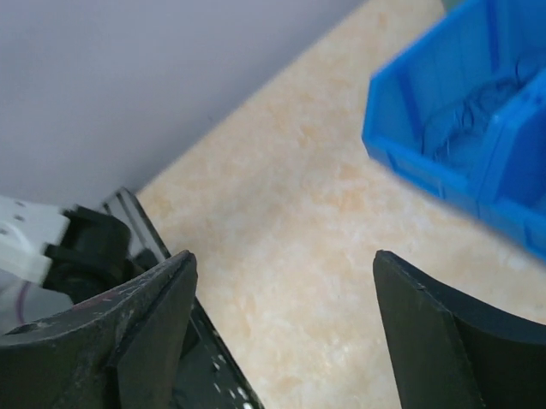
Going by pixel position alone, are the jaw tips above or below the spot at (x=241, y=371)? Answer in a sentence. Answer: The jaw tips appear above the spot at (x=241, y=371) in the frame.
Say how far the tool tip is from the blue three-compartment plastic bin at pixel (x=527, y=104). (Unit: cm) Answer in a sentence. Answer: The distance from the fingertips to the blue three-compartment plastic bin is 23.6 cm.
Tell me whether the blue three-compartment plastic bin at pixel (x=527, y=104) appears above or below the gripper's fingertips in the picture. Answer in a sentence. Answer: The blue three-compartment plastic bin at pixel (x=527, y=104) appears above the gripper's fingertips in the picture.
